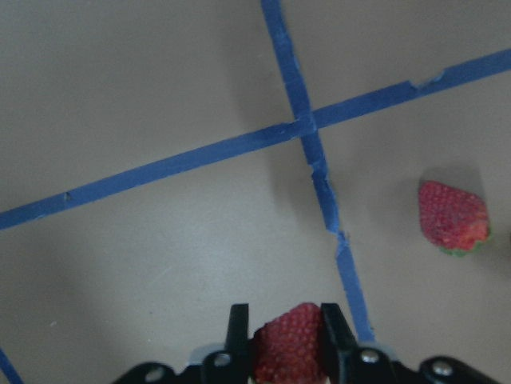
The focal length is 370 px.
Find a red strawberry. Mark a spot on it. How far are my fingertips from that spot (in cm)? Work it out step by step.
Where the fingertips would meet: pixel (284, 326), depth ~ 16.0 cm
Red strawberry: pixel (455, 224), depth ~ 17.3 cm
Ahead = object depth - fingertip depth = 17.3 - 16.0 = 1.3 cm
Right of the fingertips ~ 8.1 cm
Down from the fingertips ~ -4.3 cm
Distance = sqrt(ahead**2 + right**2 + down**2) = sqrt(1.3**2 + 8.1**2 + (-4.3)**2) = 9.3 cm
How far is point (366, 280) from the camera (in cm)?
21.6
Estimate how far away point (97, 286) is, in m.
0.225
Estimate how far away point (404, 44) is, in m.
0.175
